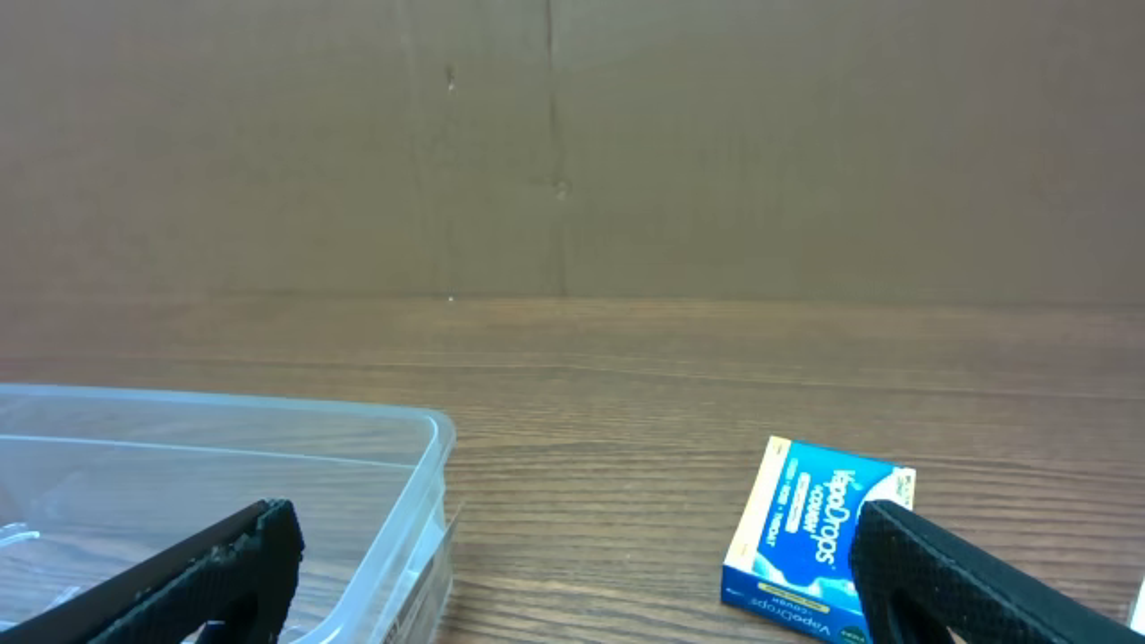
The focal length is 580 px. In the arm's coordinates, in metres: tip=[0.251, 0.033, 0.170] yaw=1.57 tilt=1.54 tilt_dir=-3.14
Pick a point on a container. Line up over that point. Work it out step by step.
Container: at (129, 464)
Spot straight below the gripper: below the picture
Error right in the picture: about -0.258 m
Error up in the picture: about 0.186 m
Picture right, in the arm's axes = (cos(yaw), sin(yaw)) = (cos(1.57), sin(1.57)) = (0.001, 1.000)
Picture up, in the arm's axes = (-sin(yaw), cos(yaw)) = (-1.000, 0.001)
Move = error right * picture right + error up * picture up = -0.258 * (0.001, 1.000) + 0.186 * (-1.000, 0.001) = (-0.186, -0.258) m
Goal = tip + move = (0.251, 0.033) + (-0.186, -0.258) = (0.065, -0.225) m
Distance to move = sqrt((-0.186)^2 + (-0.258)^2) = 0.318 m
Lined up before the move (within 0.02 m)? 0.318 >= 0.02, so no
